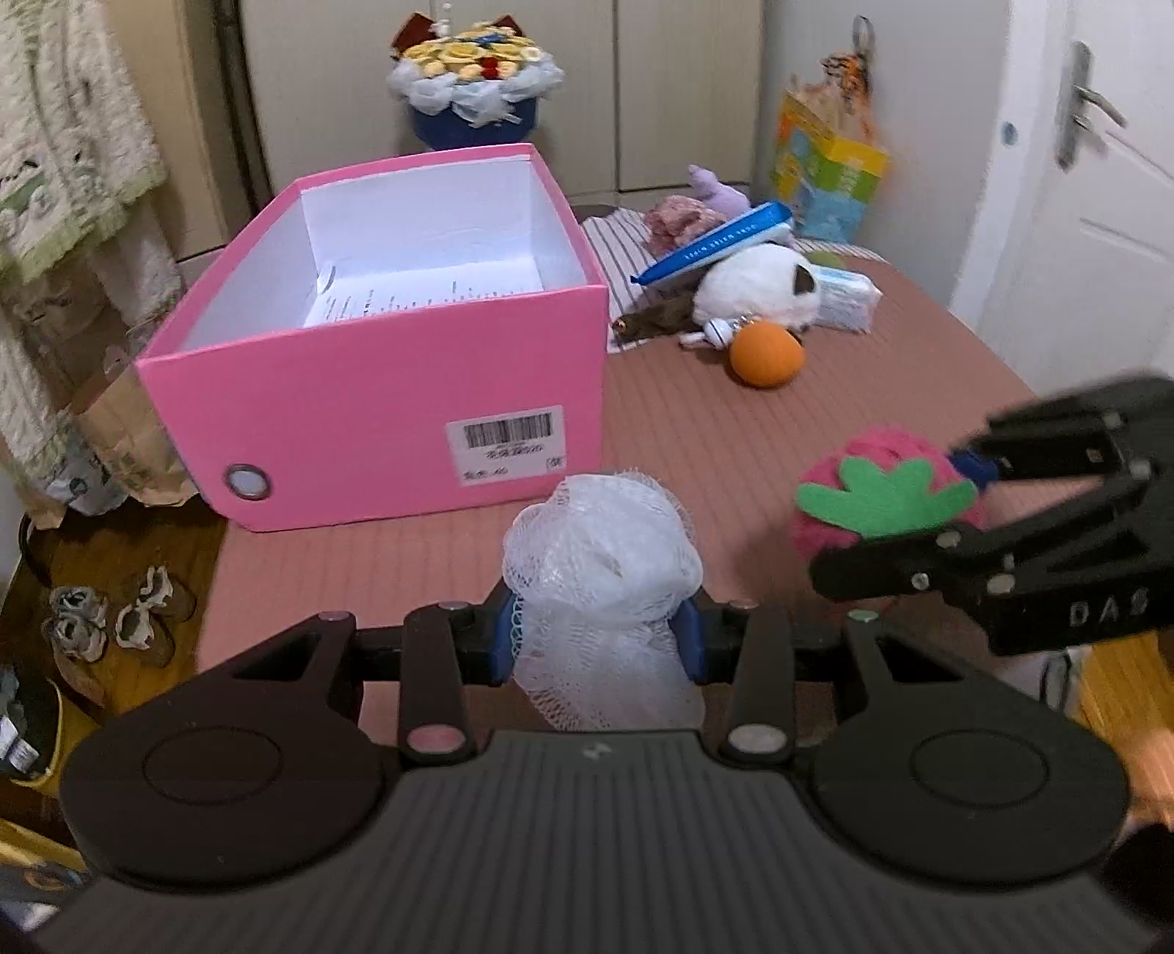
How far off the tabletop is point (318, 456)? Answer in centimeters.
4.8 cm
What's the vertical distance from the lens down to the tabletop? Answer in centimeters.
20.3 cm
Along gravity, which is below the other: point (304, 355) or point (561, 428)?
Point (561, 428)
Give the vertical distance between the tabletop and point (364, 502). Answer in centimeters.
1.5 cm
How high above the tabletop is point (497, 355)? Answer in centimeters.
8.7 cm
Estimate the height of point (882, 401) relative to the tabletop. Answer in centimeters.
0.0 cm
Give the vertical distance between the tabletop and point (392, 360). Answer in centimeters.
9.2 cm
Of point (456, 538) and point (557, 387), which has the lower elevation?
Point (456, 538)
